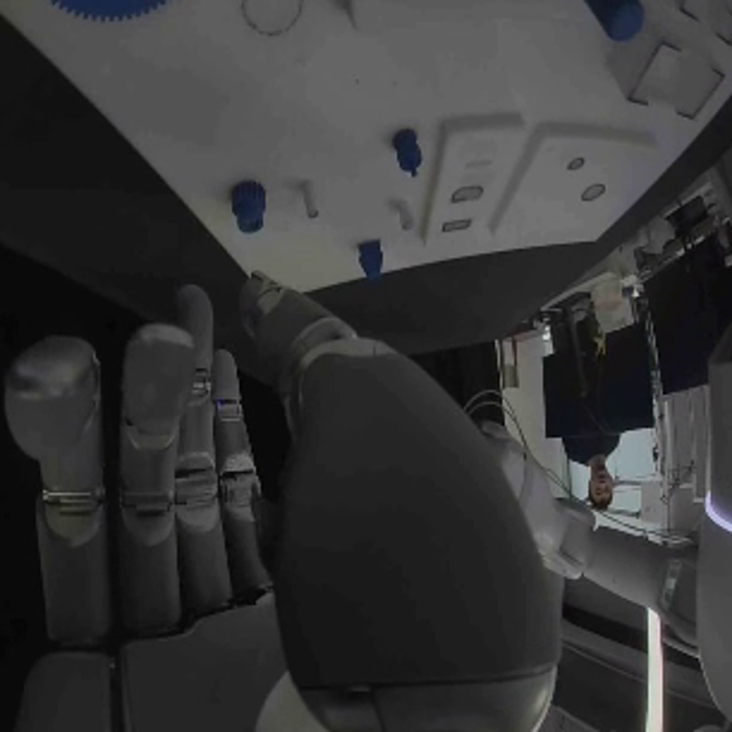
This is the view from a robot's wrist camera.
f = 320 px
pixel 209,61 z-depth: 0.10 m
sensor-to-pixel 482,111 distance: 0.16 m
Euclidean pixel 527,281–pixel 482,111: 0.32 m
